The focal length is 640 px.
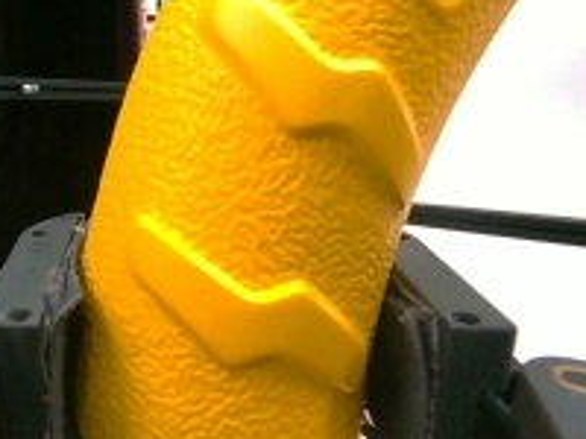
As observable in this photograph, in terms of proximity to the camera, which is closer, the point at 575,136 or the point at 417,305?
the point at 417,305

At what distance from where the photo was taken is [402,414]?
0.083 meters

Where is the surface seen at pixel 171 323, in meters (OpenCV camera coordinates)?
(-0.014, 0.012, 0.073)

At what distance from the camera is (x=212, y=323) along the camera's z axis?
71 mm

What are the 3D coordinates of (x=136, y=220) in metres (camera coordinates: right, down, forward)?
(-0.018, 0.000, 0.073)

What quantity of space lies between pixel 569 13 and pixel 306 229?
63.62 inches

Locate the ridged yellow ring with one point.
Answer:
(244, 264)

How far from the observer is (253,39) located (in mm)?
69

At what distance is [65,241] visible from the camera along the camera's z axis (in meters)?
0.092

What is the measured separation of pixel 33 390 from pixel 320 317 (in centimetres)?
3.4

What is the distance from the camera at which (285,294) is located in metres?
0.072

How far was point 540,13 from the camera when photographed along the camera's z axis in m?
1.540

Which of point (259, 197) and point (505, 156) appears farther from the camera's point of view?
point (505, 156)

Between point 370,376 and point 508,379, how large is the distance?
0.69 inches

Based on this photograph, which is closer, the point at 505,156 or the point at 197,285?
the point at 197,285

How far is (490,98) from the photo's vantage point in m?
1.603

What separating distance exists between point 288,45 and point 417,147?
2.0cm

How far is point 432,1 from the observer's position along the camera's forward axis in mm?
73
